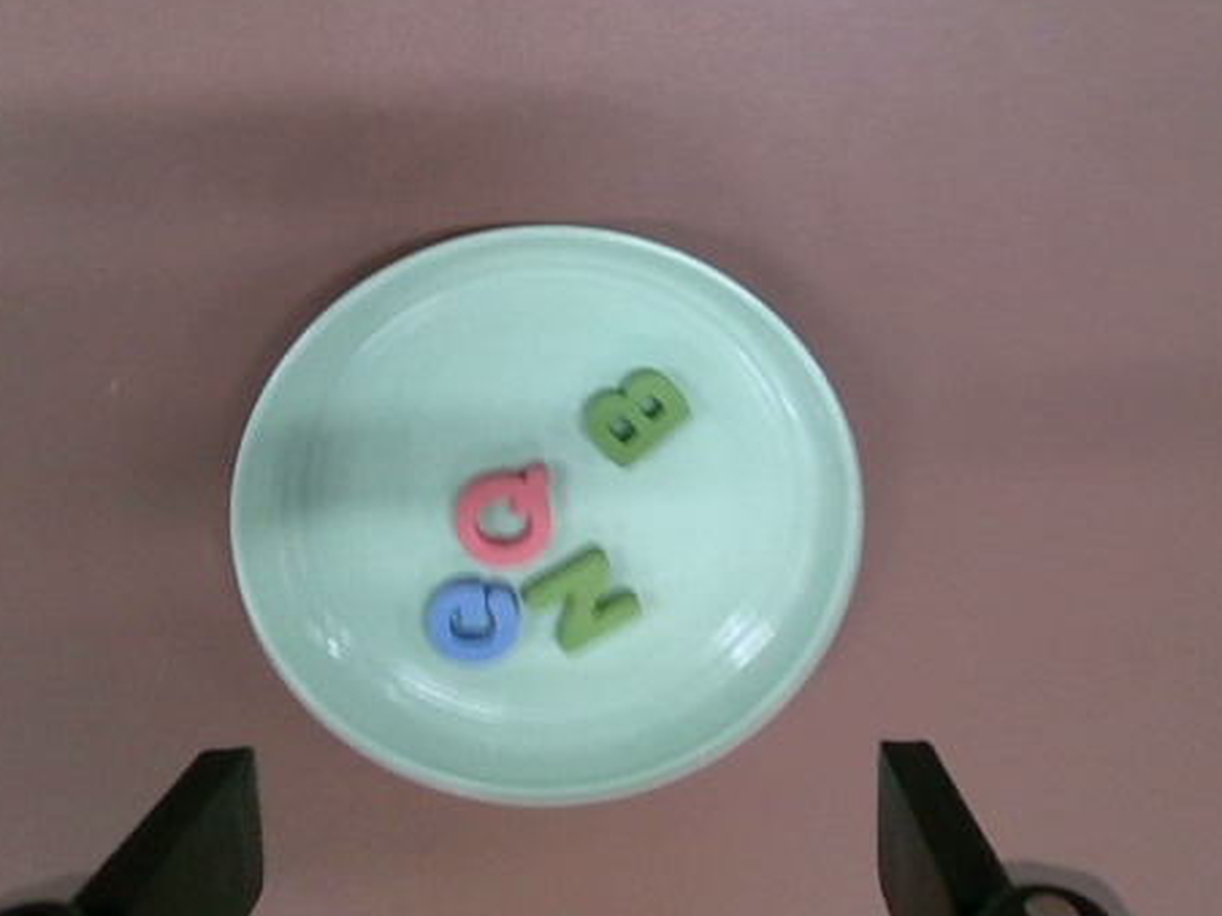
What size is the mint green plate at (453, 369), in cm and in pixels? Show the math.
Real span ≈ 19.5 cm
Opposite edges: (234, 516), (860, 516)
Span in pixels = 860 - 234 = 626 px
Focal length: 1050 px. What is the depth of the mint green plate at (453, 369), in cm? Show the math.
Distance = focal length × real span / span in pixels = 1050 × 19.5 / 626 = 32.7 cm
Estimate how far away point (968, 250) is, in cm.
33.8
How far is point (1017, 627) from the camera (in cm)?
38.0
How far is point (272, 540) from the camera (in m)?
0.332
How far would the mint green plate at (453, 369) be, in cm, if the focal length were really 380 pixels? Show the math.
Distance = focal length × real span / span in pixels = 380 × 19.5 / 626 = 11.8 cm
